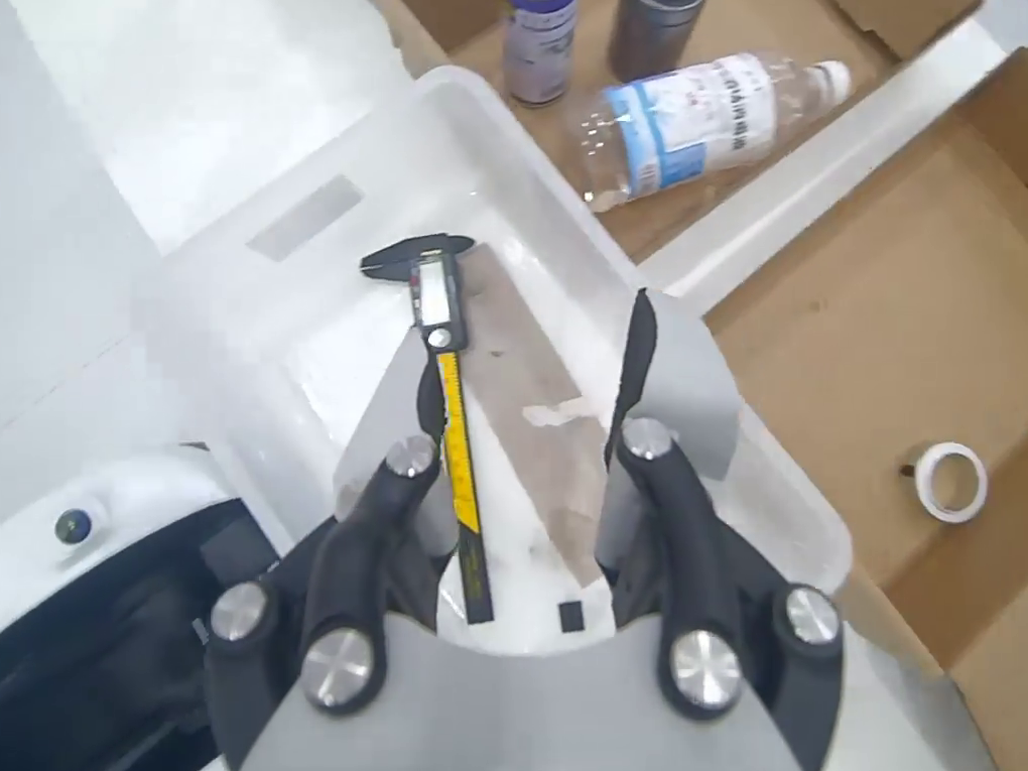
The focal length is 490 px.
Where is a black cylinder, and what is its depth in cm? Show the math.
Position in the image: (659, 2)
Opposite edges: (617, 5), (696, 22)
Size in the image = sqrt((696 - 617)^2 + (22 - 5)^2) = 81 px
True size ≈ 4.8 cm
Distance from the camera = focal length * true size / size in the image = 490 * 4.8 / 81 = 29.0 cm
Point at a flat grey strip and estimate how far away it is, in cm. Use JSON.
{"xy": [533, 425], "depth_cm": 29.9}
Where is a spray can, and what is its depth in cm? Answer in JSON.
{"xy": [538, 2], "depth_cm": 24.2}
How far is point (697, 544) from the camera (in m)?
0.07
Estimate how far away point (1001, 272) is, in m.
0.32
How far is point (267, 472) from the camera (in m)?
0.22
